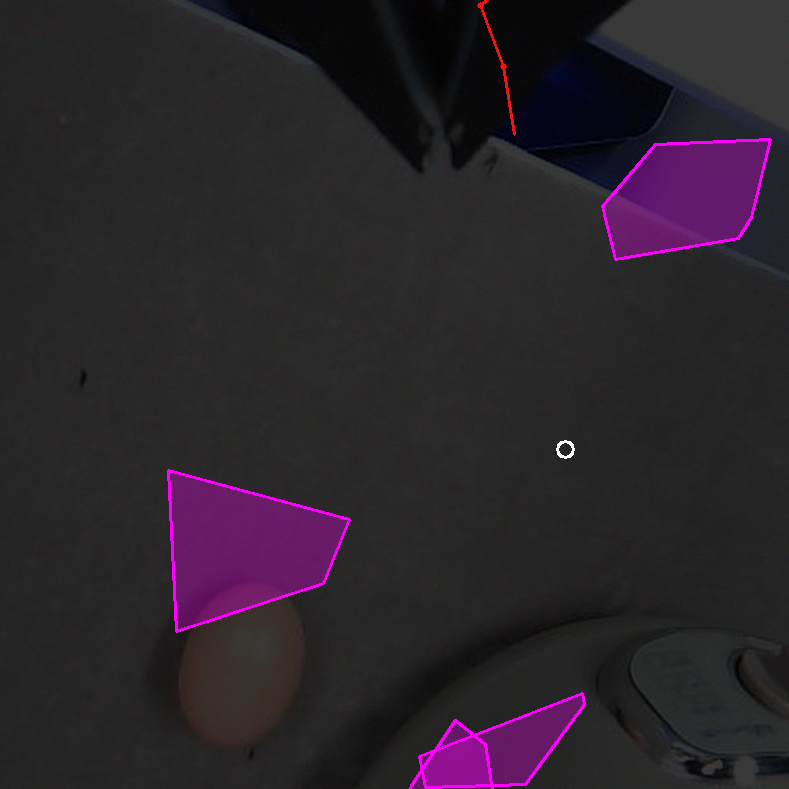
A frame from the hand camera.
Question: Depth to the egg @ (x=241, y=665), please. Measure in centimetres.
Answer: 32.1 cm

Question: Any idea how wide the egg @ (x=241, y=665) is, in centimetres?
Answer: 4.2 cm

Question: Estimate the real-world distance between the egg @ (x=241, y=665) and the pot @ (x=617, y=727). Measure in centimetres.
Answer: 12.8 cm

